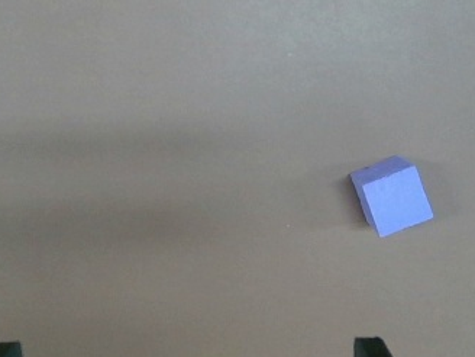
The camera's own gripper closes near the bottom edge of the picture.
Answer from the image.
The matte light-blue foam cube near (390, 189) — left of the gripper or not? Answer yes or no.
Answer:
no
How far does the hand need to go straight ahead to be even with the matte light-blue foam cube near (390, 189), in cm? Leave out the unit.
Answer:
40.1
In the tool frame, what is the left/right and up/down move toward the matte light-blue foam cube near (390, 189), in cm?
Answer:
right 17.9, then down 3.5
